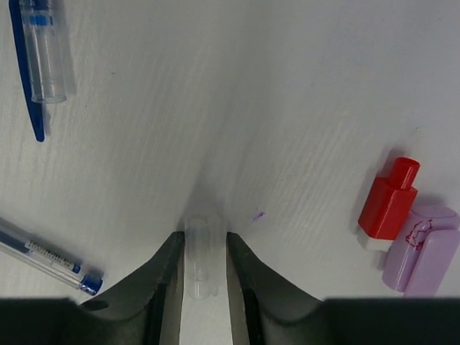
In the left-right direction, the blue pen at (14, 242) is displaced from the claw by 0.079 meters to the left.
